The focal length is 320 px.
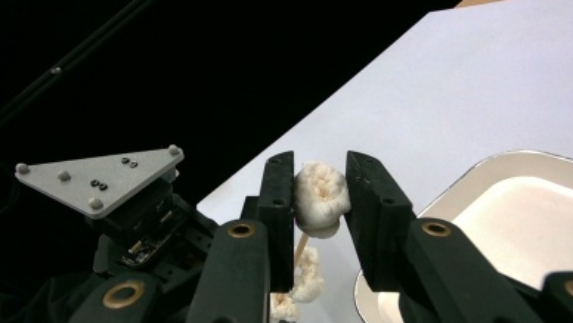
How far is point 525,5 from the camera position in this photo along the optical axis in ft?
1.201

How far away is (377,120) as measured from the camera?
0.381 metres

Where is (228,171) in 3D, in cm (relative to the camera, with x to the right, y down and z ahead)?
(-21.0, 3.7, 116.7)

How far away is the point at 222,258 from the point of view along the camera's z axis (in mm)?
62

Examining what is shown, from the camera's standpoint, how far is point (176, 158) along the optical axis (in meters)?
0.218

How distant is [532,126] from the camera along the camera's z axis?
0.768 ft

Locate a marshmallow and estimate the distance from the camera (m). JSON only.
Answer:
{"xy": [321, 196], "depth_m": 0.092}

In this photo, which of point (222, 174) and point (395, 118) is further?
point (222, 174)

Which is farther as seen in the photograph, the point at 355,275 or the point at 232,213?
the point at 232,213

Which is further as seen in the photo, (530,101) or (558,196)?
(530,101)

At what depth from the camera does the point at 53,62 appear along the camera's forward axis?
924mm

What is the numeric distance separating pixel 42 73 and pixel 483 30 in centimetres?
108.8

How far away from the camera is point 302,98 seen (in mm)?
1143

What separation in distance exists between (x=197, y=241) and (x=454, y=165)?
20.7 cm

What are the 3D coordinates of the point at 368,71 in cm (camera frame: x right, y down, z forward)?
(13.1, -14.4, 51.0)

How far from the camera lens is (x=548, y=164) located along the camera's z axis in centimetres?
18.7

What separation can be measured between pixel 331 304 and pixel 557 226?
14.6 centimetres

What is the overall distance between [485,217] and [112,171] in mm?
243
